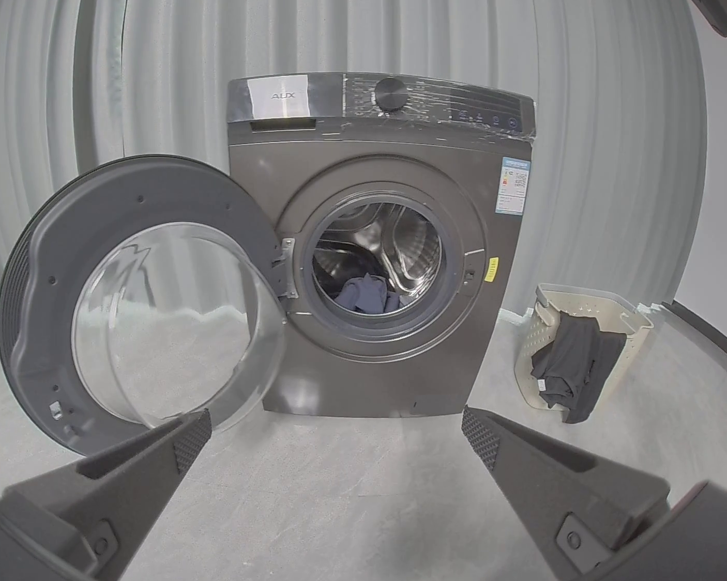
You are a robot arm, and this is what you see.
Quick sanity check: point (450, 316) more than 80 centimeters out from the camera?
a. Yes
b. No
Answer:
b. No
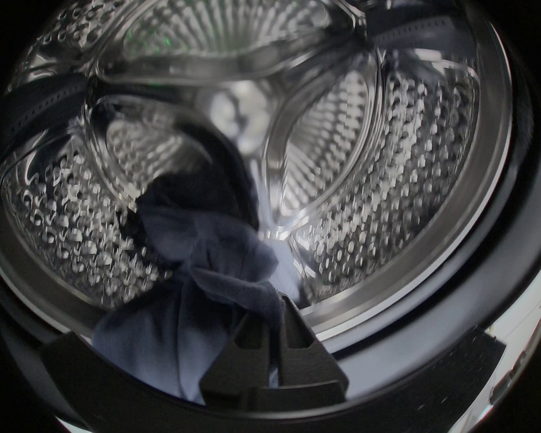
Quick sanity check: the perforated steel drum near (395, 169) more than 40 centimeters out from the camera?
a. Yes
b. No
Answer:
b. No
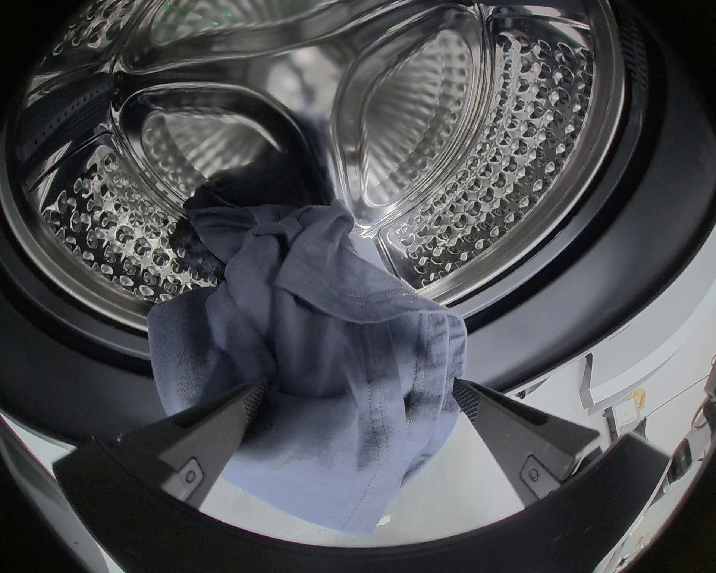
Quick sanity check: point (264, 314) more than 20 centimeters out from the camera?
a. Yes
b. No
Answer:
b. No
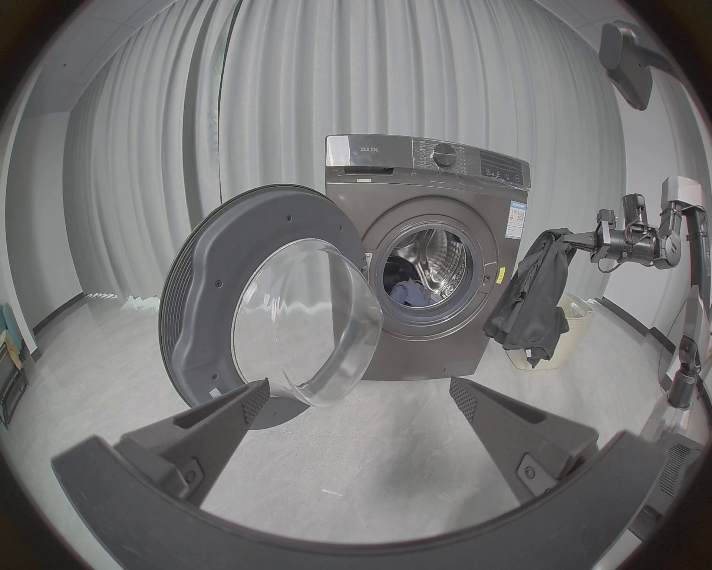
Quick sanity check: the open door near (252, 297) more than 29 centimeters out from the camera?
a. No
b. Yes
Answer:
a. No
